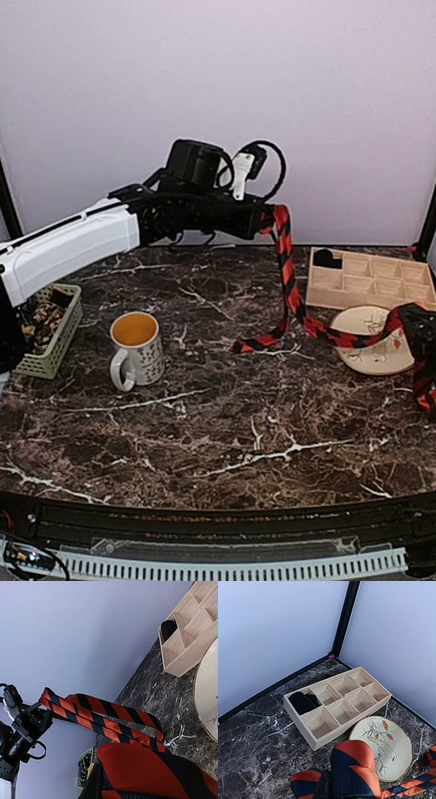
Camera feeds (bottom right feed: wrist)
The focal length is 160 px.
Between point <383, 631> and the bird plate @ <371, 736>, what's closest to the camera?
The bird plate @ <371, 736>

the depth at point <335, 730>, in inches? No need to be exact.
~15in

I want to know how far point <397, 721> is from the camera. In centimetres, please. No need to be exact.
~50cm

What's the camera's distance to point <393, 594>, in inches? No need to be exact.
~17in

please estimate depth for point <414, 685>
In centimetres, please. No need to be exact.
~56cm

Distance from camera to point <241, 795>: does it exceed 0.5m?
Nope

